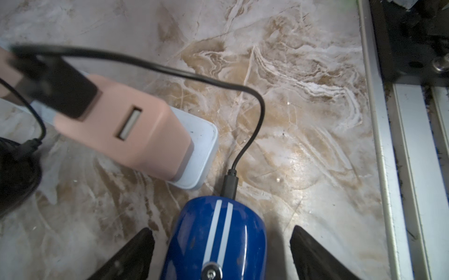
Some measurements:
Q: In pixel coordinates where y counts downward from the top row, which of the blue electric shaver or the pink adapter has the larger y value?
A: the blue electric shaver
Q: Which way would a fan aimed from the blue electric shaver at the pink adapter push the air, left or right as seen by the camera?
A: left
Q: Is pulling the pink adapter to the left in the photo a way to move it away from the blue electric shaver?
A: yes
